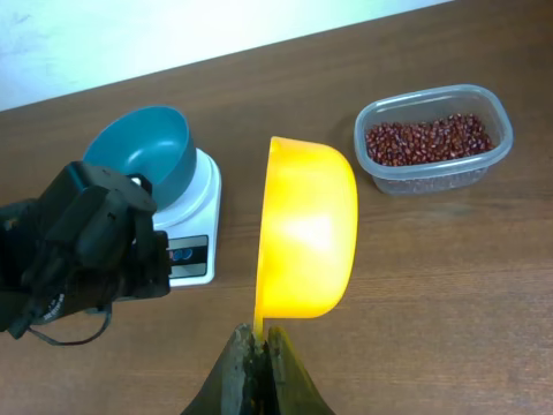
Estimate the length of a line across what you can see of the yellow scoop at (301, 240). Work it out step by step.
True span ≈ 2.7 cm
Edges: (261, 237), (354, 246)
Span in the image = √((354 - 261)² + (246 - 237)²) = 93 px
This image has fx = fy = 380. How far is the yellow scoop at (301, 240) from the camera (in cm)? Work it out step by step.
Depth = focal length × true span / span in the image = 380 × 2.7 / 93 = 11.0 cm
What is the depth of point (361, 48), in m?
0.644
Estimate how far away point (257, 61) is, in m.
0.705
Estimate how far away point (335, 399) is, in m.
0.371
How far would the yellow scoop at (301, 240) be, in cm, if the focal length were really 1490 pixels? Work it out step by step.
Depth = focal length × true span / span in the image = 1490 × 2.7 / 93 = 43.3 cm
